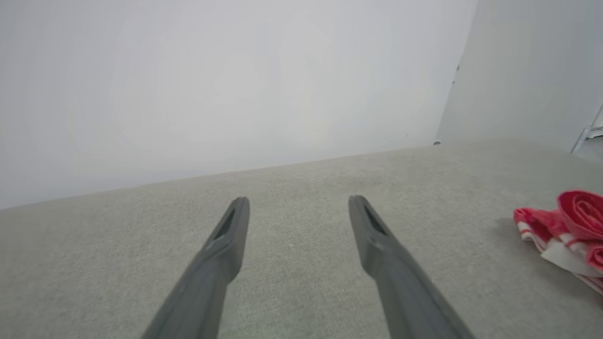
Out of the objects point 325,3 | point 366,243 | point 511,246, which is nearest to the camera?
point 366,243

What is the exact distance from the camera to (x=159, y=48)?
40.3 centimetres

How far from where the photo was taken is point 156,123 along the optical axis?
45.8 cm

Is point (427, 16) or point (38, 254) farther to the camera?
point (427, 16)

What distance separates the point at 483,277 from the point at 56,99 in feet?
1.988

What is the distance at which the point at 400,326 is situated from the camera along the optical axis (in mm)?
63

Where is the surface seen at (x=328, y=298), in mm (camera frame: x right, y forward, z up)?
(20, 188, -96)

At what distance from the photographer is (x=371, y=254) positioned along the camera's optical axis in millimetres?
81

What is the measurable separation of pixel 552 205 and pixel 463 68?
0.548m

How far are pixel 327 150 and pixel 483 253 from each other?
43.0 cm

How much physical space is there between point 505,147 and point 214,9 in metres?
0.558

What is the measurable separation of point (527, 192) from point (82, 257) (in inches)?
19.64

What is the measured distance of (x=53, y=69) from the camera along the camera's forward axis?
36.6 centimetres

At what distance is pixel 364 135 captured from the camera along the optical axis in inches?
25.60

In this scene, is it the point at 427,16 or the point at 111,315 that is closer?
the point at 111,315

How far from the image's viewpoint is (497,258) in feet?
0.722

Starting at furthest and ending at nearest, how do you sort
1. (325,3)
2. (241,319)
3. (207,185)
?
(325,3), (207,185), (241,319)

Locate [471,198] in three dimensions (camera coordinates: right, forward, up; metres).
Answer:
(0.202, 0.298, -0.035)

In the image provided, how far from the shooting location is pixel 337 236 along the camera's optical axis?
24.2 centimetres

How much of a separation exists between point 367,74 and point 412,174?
317 mm

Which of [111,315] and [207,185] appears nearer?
[111,315]

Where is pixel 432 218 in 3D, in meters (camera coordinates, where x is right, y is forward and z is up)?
(0.139, 0.266, -0.051)

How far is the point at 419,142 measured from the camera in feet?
2.427
